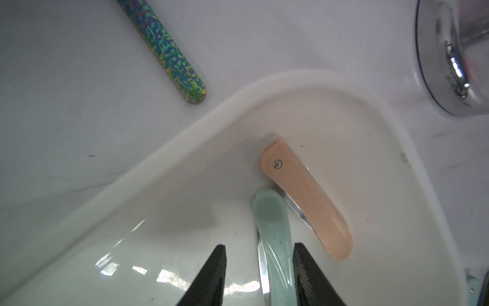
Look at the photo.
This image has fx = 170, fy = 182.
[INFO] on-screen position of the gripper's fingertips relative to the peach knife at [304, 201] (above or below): below
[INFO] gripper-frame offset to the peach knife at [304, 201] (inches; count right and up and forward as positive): [1.4, 0.2, 1.2]
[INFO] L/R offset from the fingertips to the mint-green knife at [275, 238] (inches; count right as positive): 0.6
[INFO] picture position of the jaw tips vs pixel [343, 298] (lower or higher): higher
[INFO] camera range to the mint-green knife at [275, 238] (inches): 4.4
